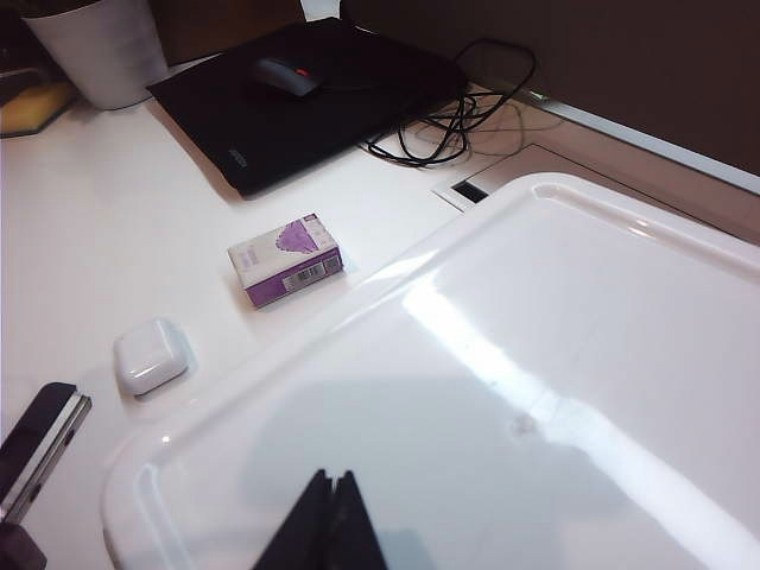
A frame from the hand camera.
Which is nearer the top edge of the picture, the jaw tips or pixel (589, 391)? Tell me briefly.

Pixel (589, 391) is nearer the top of the picture than the jaw tips.

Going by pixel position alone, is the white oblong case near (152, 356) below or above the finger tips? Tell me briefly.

In the image, the white oblong case near (152, 356) is above the finger tips.

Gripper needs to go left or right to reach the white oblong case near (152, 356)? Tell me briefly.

Left!

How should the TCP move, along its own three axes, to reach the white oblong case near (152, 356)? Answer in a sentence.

The fingertips will meet the white oblong case near (152, 356) after a gripper-frame move of 152 mm left, 149 mm down and 217 mm forward.

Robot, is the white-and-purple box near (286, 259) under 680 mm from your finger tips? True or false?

true

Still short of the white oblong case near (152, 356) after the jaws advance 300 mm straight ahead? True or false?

false

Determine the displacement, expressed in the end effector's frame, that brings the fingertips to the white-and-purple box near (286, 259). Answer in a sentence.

Go 71 mm left, 112 mm down and 285 mm forward.

